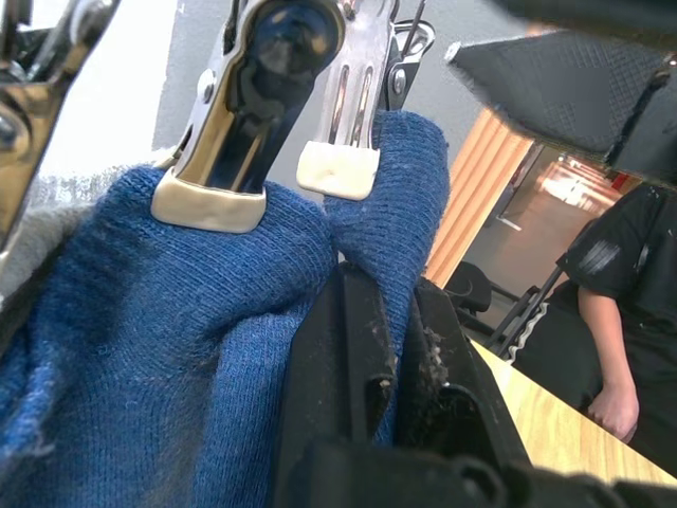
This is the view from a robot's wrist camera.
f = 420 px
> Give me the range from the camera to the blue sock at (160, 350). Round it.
Approximately 8 cm
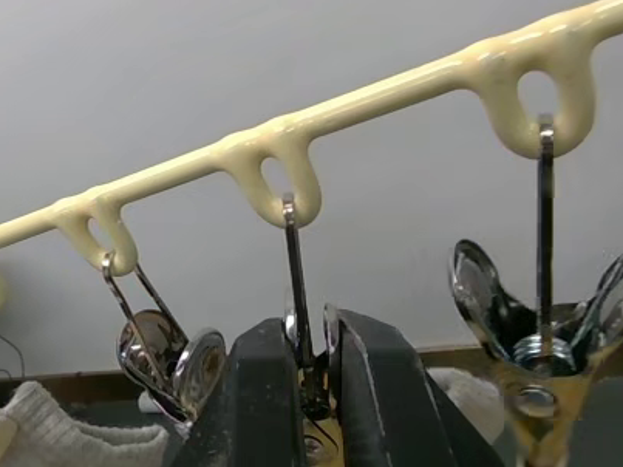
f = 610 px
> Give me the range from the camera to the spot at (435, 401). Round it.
Approximately 7 cm
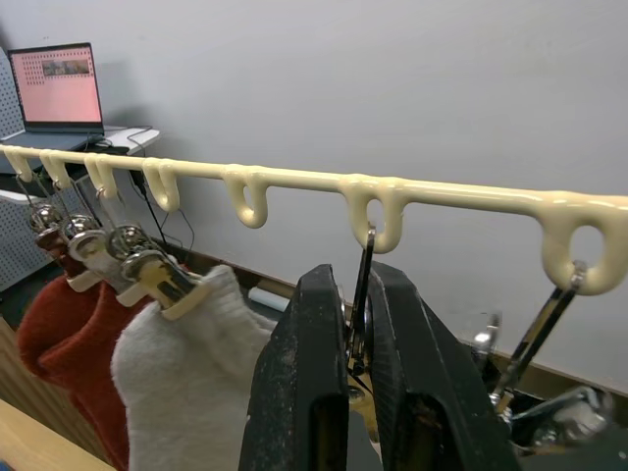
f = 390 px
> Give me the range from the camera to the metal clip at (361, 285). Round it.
Approximately 9 cm
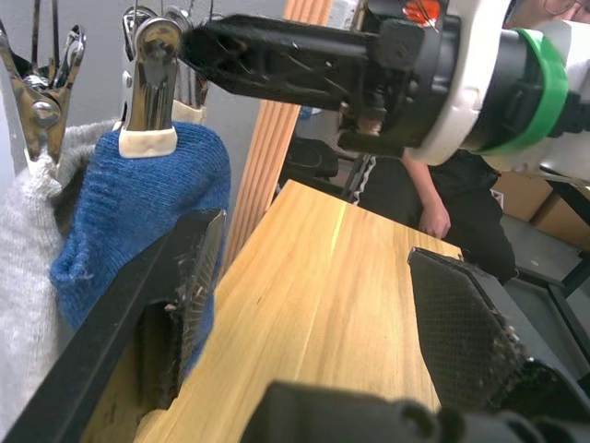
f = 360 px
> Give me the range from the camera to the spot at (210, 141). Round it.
Approximately 10 cm
